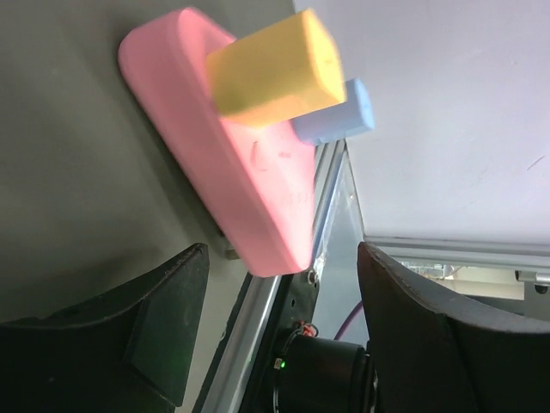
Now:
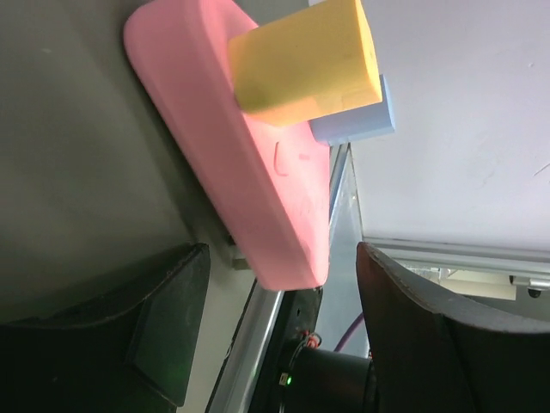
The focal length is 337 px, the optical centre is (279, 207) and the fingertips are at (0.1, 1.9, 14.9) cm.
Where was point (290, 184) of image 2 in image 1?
[269, 178]
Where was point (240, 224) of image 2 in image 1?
[225, 215]
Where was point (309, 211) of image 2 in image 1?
[291, 203]
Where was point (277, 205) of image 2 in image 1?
[256, 197]
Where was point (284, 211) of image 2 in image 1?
[264, 202]
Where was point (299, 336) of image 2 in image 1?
[294, 326]
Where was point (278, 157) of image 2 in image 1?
[256, 154]
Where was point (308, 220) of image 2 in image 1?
[290, 211]
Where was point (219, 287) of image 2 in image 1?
[213, 275]
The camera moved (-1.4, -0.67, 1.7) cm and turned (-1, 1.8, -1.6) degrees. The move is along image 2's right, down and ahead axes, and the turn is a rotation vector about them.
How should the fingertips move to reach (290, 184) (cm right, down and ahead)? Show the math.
Match in image 1: (269, 178)
Lens distortion: small
With the camera's turn undone = (269, 178) rotated by (1, -1.8, 1.6) degrees = (259, 172)
Parallax in x = 259 - 290 = -31 px
Pixels from centre = 259 - 279 = -20 px
Depth = (focal length * move right - pixels from centre * move ahead) / parallax = (337 * (-1.4) - (-20) * 1.7) / (-31) = (-471.8 - (-34)) / (-31) = -437.8 / (-31) = 14.1 cm
Right of the camera = (x - centre x) * depth / focal length = (290 - 279) * 14.1 / 337 = 0.5 cm
Down from the camera = (y - centre y) * depth / focal length = (184 - 207) * 14.1 / 337 = -1.0 cm
From the fingertips = (right, down, depth) - fingertips = (0.5, -1.0, 14.1) - (0.1, 1.9, 14.9) = (0.4, -2.9, -0.8) cm
Would the fingertips close on that exact spot? no
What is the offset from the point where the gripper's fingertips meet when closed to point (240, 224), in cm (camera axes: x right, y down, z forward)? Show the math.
Match in image 1: (225, 215)
Lens distortion: small
With the camera's turn undone = (225, 215) rotated by (1, -1.8, 1.6) degrees = (214, 207)
Parallax in x = 214 - 240 = -26 px
Pixels from centre = 214 - 279 = -65 px
Depth = (focal length * move right - pixels from centre * move ahead) / parallax = (337 * (-1.4) - (-65) * 1.7) / (-26) = (-471.8 - (-110.5)) / (-26) = -361.3 / (-26) = 13.9 cm
Right of the camera = (x - centre x) * depth / focal length = (240 - 279) * 13.9 / 337 = -1.6 cm
Down from the camera = (y - centre y) * depth / focal length = (224 - 207) * 13.9 / 337 = 0.7 cm
From the fingertips = (right, down, depth) - fingertips = (-1.6, 0.7, 13.9) - (0.1, 1.9, 14.9) = (-1.7, -1.2, -1.0) cm
Would the fingertips close on that exact spot? maybe
